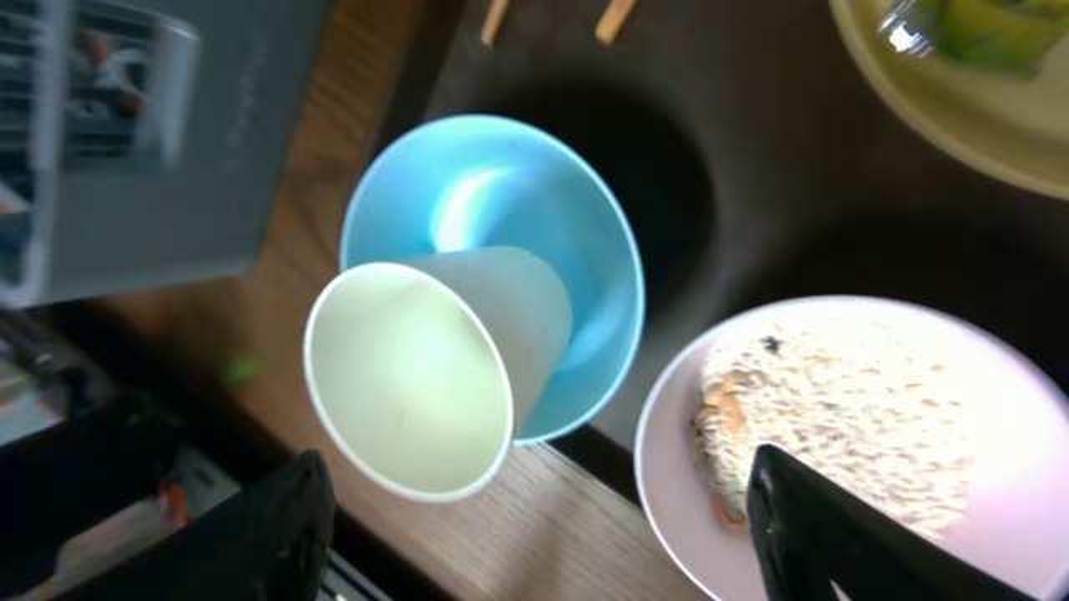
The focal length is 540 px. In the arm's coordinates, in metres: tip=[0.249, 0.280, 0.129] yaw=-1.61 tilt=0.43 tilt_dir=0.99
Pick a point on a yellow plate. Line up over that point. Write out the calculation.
Yellow plate: at (993, 117)
Where the gripper would land: (632, 350)
Offset right in the image ≈ 0.099 m
Offset up in the image ≈ 0.074 m
Image right, in the arm's axes = (cos(yaw), sin(yaw)) = (cos(-1.61), sin(-1.61)) = (-0.039, -0.999)
Image up, in the arm's axes = (-sin(yaw), cos(yaw)) = (0.999, -0.039)
Move = offset right × image right + offset up × image up = 0.099 × (-0.039, -0.999) + 0.074 × (0.999, -0.039) = (0.070, -0.102) m
Target = tip + move = (0.249, 0.280) + (0.070, -0.102) = (0.319, 0.178) m
Distance to move = √(0.070² + (-0.102)²) = 0.124 m
Lined up before moving (within 0.02 m)? 0.124 ≥ 0.02, so no
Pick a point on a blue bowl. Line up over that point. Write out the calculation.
Blue bowl: at (476, 182)
Where the gripper would land: (632, 350)
Offset right in the image ≈ -0.073 m
Offset up in the image ≈ 0.053 m
Image right, in the arm's axes = (cos(yaw), sin(yaw)) = (cos(-1.61), sin(-1.61)) = (-0.039, -0.999)
Image up, in the arm's axes = (-sin(yaw), cos(yaw)) = (0.999, -0.039)
Move = offset right × image right + offset up × image up = -0.073 × (-0.039, -0.999) + 0.053 × (0.999, -0.039) = (0.056, 0.071) m
Target = tip + move = (0.249, 0.280) + (0.056, 0.071) = (0.305, 0.351) m
Distance to move = √(0.056² + 0.071²) = 0.090 m
Lined up before moving (within 0.02 m)? 0.090 ≥ 0.02, so no
